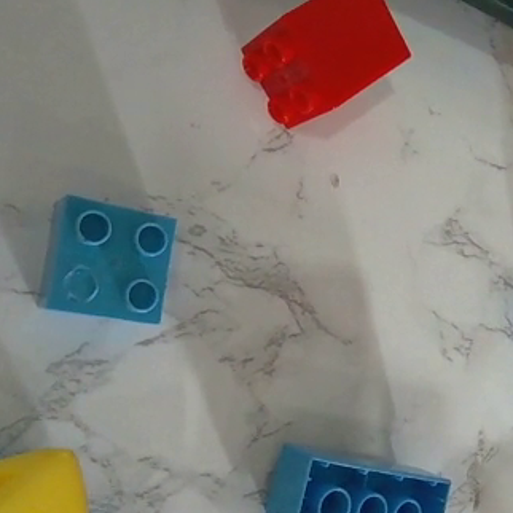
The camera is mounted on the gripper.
Input: Picture a shutter sliding up over the image from the bottom. Which gets covered first: the red lego at (340, 42) or the blue lego at (332, 504)?
Output: the blue lego
Input: Which direction, left or right, is a sideways-moving arm going if it passes over the square blue brick at (109, 252) before the blue lego at (332, 504)?
Output: right
Input: If I poke the square blue brick at (109, 252) on its left side, will it slide toward the centre of the photo?
Output: yes
